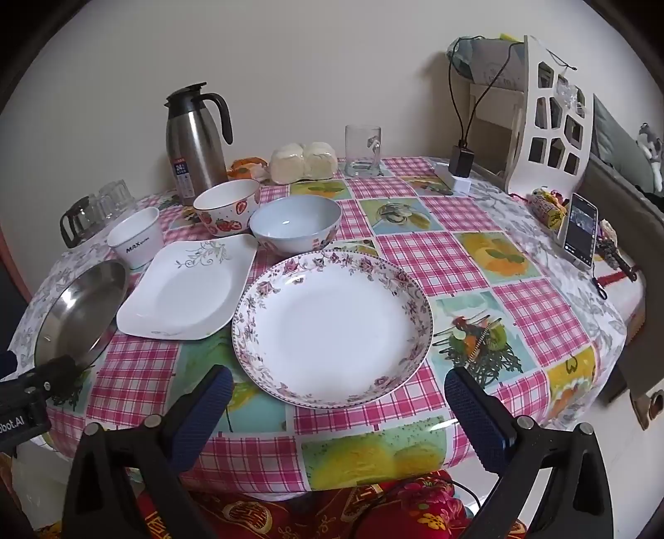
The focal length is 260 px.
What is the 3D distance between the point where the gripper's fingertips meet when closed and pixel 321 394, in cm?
7.6

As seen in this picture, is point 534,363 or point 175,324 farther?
point 175,324

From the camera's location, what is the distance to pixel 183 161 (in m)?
0.41

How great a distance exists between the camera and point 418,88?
1.784 feet

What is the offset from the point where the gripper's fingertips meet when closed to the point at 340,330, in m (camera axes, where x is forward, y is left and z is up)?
(0.108, -0.003, 0.001)

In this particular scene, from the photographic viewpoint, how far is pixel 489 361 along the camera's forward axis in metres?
0.21

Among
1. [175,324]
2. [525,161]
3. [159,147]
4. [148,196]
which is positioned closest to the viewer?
[175,324]

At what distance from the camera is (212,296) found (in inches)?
10.70

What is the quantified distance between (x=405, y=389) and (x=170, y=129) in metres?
0.61

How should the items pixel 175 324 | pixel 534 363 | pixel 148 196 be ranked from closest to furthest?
1. pixel 534 363
2. pixel 175 324
3. pixel 148 196

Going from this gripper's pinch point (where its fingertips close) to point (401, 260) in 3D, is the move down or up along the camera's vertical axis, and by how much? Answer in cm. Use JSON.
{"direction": "up", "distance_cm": 7.8}

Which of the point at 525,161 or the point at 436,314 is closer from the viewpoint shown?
the point at 436,314

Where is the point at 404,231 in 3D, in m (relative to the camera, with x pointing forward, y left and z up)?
(0.365, -0.102, 0.090)

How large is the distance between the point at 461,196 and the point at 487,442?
517mm

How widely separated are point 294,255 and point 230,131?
0.36 m

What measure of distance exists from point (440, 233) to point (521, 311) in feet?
0.57

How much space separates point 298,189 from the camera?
1.573ft

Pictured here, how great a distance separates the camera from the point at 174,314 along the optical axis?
254 mm

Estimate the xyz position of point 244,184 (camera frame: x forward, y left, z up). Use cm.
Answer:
(39.6, 16.0, 18.8)

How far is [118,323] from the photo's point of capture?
0.21m

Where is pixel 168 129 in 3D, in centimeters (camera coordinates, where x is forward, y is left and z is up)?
(37.1, 35.6, 34.5)

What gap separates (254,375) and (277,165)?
442mm

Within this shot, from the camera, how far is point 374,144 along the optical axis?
0.46 meters

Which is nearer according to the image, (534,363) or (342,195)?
(534,363)

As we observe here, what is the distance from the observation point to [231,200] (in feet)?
1.32

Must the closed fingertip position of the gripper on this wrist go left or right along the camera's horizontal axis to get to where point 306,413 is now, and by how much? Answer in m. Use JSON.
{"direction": "left", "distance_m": 0.024}

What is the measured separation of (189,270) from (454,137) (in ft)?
2.74
